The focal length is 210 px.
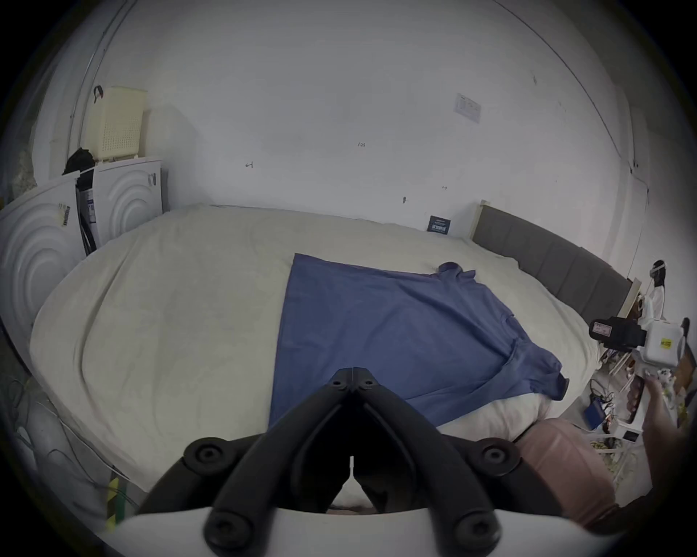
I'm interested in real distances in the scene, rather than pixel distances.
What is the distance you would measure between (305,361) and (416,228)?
1.27 meters

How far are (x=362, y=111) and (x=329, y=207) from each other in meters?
0.63

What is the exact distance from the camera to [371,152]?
1075mm

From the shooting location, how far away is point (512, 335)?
43.4 cm

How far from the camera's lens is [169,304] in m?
0.31

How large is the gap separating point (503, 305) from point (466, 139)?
120.1 centimetres

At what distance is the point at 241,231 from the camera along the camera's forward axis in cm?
69.2

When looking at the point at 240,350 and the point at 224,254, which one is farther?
the point at 224,254

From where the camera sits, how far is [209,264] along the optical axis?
462mm

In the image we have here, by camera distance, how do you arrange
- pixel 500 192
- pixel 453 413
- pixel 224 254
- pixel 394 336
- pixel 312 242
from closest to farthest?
pixel 453 413 → pixel 394 336 → pixel 224 254 → pixel 312 242 → pixel 500 192

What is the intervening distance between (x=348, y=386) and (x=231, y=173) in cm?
135.5

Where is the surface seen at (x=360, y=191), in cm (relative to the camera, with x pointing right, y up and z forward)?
(7.1, 53.5, 118.4)

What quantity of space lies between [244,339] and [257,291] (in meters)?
0.14

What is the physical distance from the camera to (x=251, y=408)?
0.21 metres

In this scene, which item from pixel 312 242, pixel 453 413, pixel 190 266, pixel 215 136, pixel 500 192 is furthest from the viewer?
pixel 500 192

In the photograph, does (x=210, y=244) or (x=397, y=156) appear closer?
(x=210, y=244)

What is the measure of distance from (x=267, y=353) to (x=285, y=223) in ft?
2.25

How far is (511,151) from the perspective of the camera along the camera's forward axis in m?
1.08

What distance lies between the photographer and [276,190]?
1.11 meters

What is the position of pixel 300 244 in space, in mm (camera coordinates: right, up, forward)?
(-162, 117, 671)

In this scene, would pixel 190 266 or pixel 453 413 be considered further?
pixel 190 266

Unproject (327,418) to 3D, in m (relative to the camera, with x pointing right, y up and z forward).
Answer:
(-0.008, -0.052, 0.065)

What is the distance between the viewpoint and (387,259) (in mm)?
694
